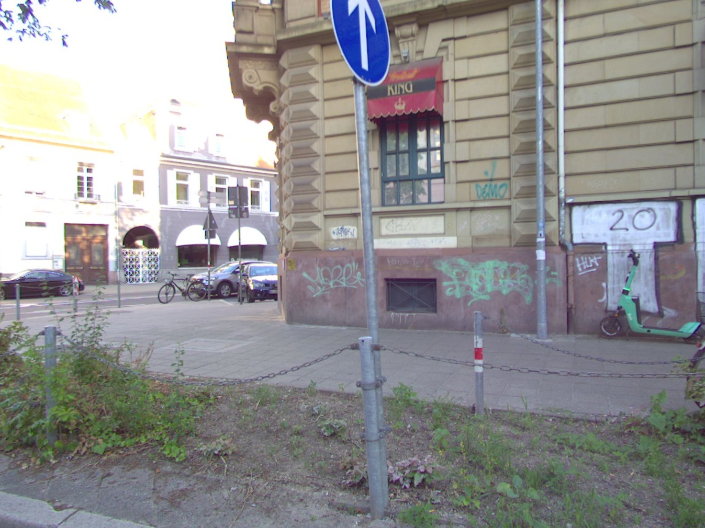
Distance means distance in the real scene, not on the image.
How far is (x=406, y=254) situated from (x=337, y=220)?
1490mm

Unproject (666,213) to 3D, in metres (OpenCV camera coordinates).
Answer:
(4.36, -0.68, 7.21)

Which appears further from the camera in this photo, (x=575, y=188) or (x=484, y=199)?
(x=484, y=199)

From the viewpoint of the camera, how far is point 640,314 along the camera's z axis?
6937 millimetres

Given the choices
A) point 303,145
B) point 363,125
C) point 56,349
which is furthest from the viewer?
point 303,145

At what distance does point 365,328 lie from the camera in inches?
347

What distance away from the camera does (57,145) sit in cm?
2992

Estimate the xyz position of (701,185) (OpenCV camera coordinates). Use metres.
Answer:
(4.69, -1.02, 6.96)

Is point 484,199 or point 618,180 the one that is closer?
point 618,180

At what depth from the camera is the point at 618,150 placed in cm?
737

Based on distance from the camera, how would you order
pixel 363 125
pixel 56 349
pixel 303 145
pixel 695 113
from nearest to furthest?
pixel 363 125
pixel 695 113
pixel 56 349
pixel 303 145

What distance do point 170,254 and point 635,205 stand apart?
106 ft

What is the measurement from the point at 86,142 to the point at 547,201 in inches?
1243

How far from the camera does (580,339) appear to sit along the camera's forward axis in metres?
7.19

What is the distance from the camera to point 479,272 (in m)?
7.99

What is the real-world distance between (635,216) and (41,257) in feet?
103

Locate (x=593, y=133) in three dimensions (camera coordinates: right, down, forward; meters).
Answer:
(3.50, -1.84, 7.52)

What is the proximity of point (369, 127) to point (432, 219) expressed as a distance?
5.84m

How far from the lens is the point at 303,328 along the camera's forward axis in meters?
9.01

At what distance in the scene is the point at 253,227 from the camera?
39.6m

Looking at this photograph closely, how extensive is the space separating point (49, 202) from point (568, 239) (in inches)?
1206

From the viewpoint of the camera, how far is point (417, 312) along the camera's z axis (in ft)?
28.2
